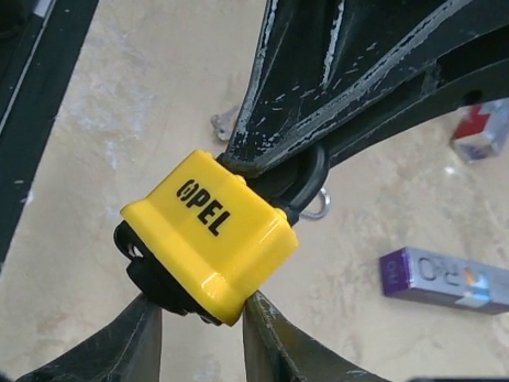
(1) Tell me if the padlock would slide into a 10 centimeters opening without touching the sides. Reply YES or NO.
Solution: YES.
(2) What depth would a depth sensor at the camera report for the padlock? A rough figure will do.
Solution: 12 centimeters.
